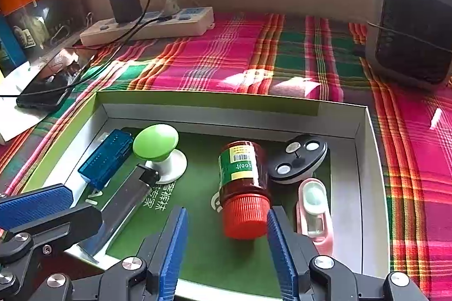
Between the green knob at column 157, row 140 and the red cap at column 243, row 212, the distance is 8 cm.
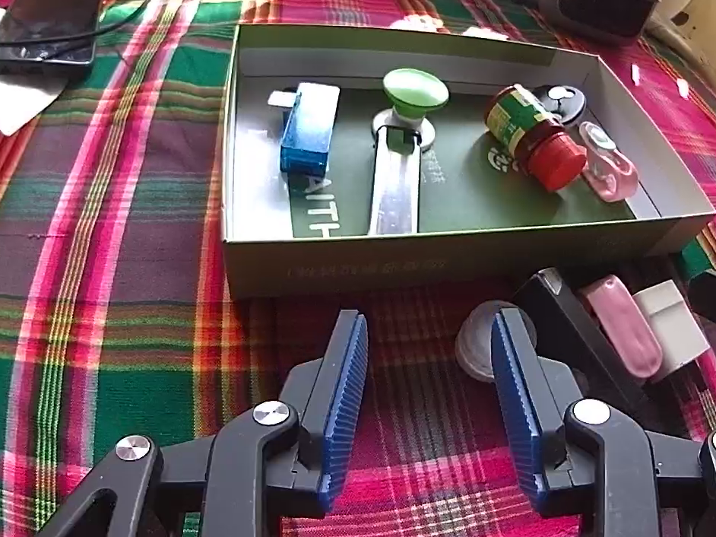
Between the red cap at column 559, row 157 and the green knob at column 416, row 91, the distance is 8 cm.
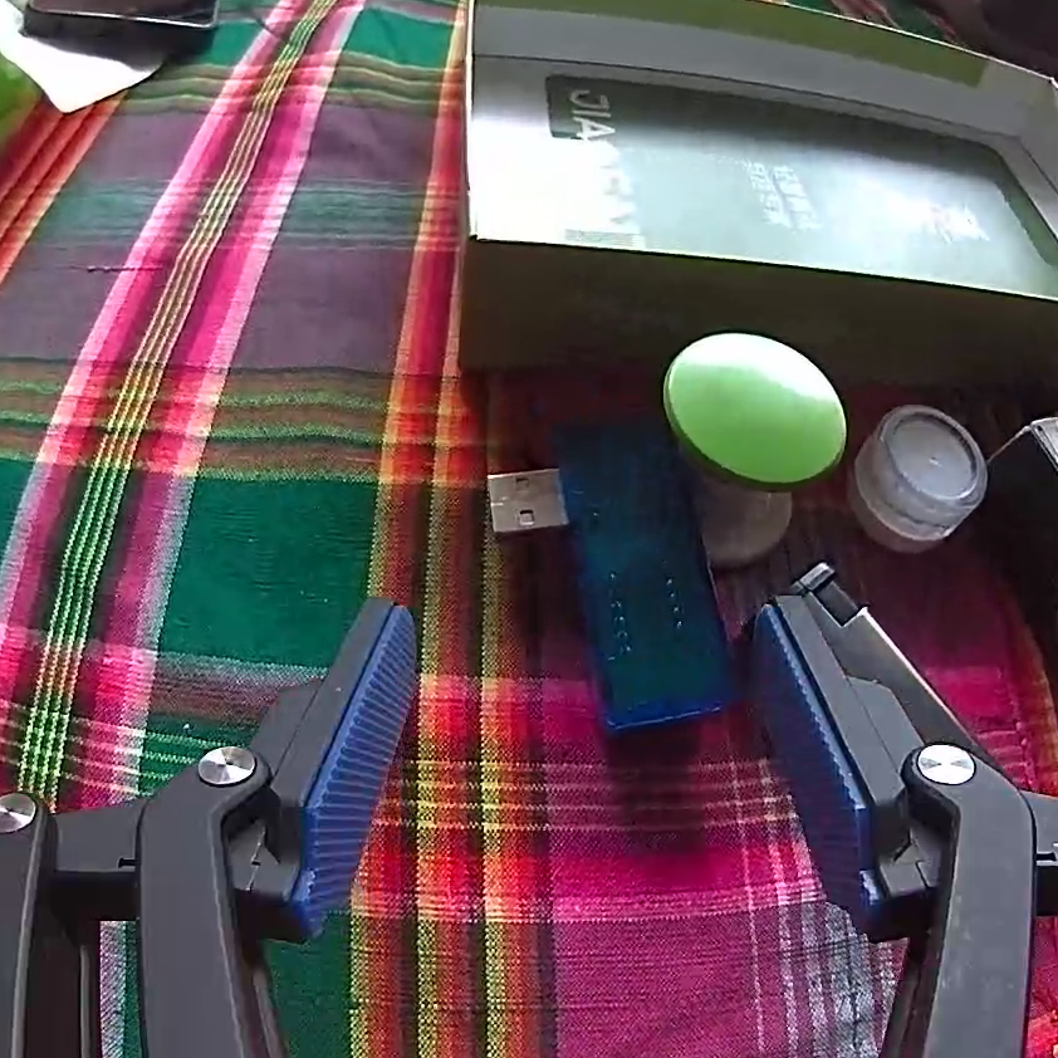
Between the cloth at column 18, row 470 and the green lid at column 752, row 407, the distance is 15 cm.
